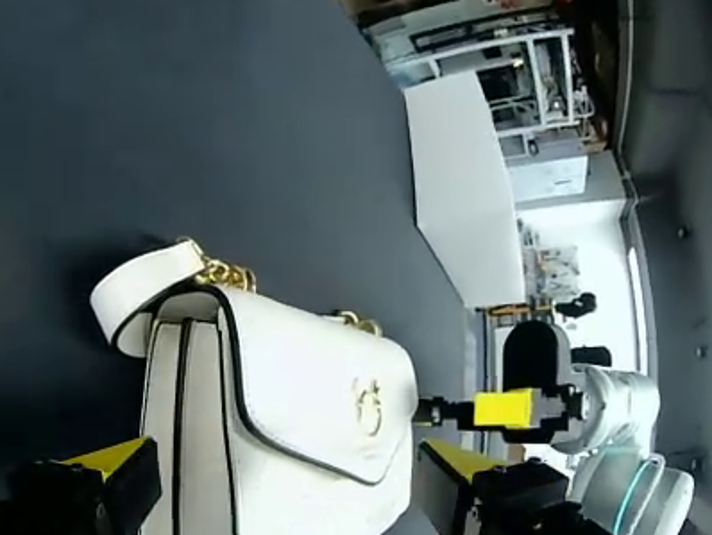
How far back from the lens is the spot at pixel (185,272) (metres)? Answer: 0.143
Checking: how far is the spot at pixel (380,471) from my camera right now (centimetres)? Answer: 20.2
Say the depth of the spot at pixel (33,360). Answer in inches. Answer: 3.9
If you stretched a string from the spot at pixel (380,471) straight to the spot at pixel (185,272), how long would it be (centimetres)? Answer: 15.8
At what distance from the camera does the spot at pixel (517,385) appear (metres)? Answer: 0.336
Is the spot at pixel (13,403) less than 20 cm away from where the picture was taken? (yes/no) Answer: yes
